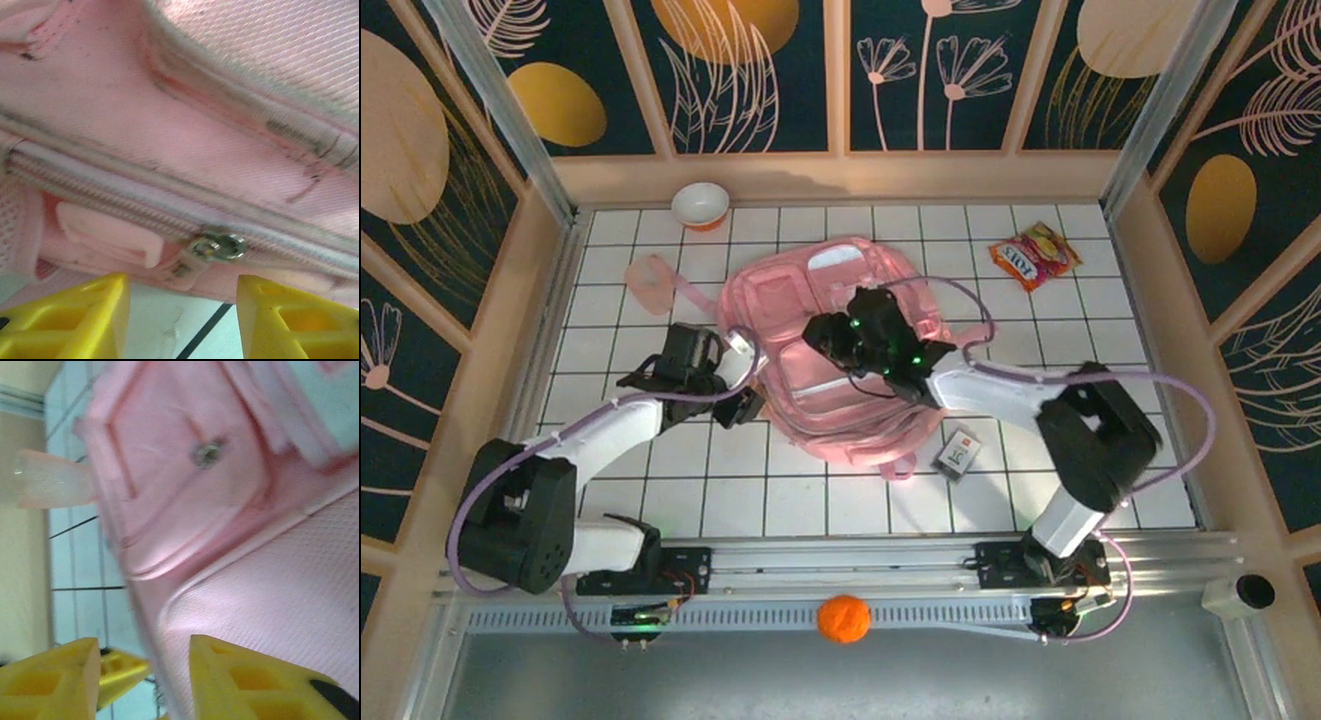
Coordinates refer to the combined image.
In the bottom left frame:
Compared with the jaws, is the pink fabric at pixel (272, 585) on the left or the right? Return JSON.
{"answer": "right"}
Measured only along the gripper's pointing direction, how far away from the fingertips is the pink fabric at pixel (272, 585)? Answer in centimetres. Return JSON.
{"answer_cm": 2.8}
